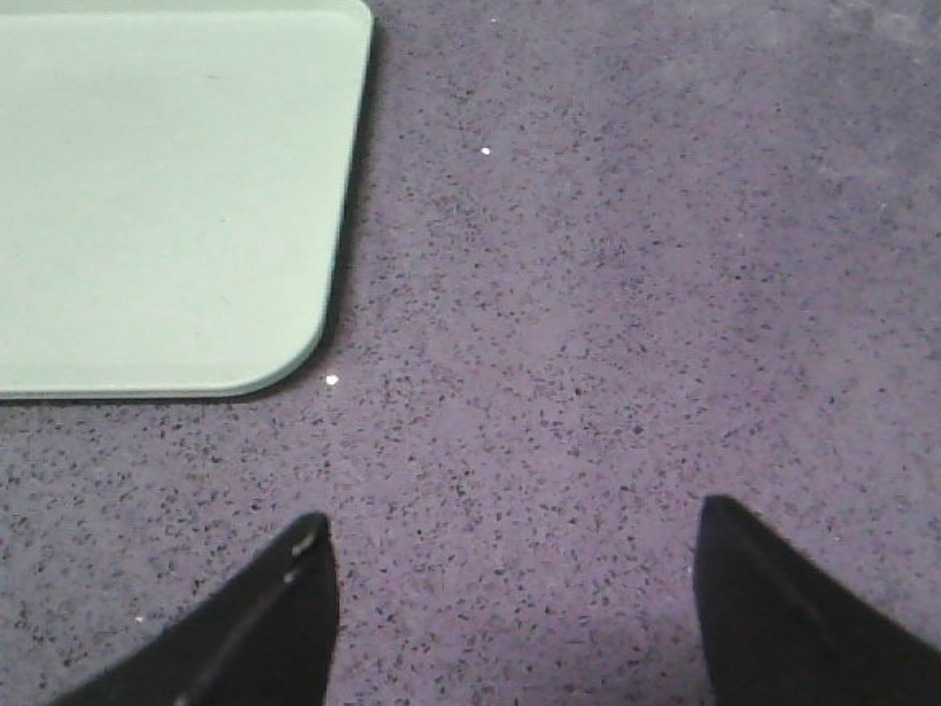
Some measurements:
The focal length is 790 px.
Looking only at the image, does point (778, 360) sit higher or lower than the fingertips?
Higher
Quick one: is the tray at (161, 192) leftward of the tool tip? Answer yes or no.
Yes
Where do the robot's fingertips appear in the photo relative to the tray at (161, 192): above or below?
Below
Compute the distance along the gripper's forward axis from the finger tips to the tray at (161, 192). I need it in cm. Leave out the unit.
26.6
